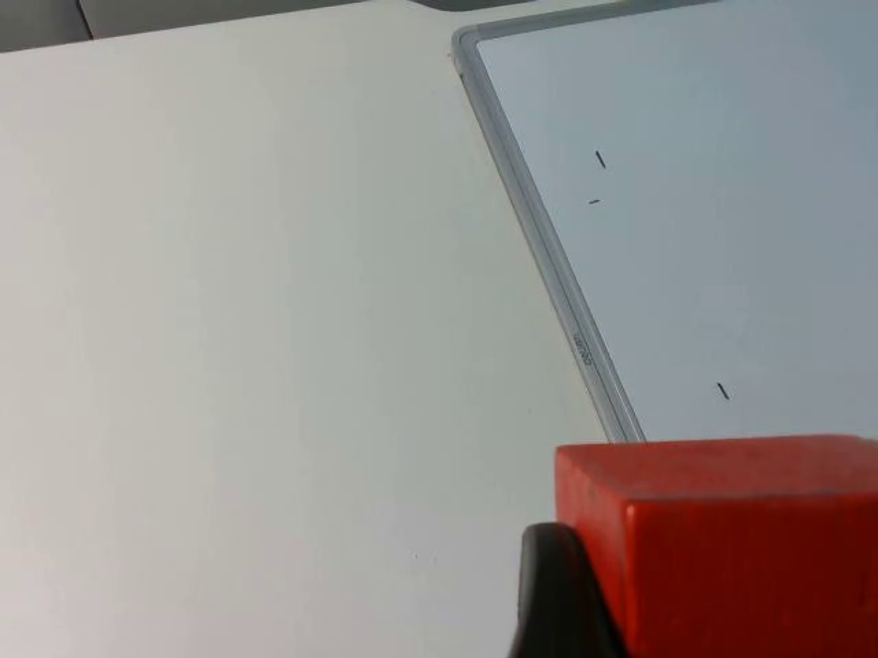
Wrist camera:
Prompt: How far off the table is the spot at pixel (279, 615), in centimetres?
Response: 0.0 centimeters

